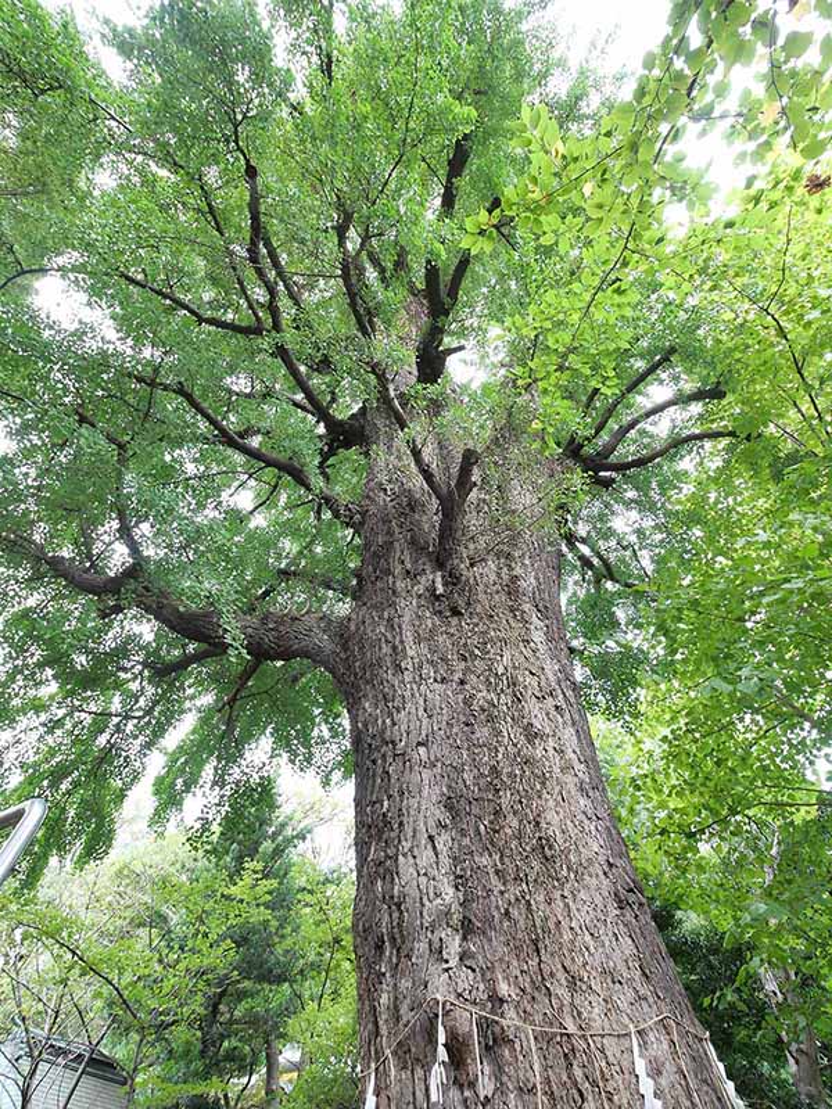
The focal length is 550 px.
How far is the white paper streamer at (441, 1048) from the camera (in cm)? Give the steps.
Endpoints: (442, 999), (434, 1108)
True size ≈ 26.1 cm
Apparent size = √((442 − 434)² + (1108 − 999)²) = 109 px
Distance = focal length × true size ÷ apparent size = 550 × 26.1 ÷ 109 = 131.7 cm
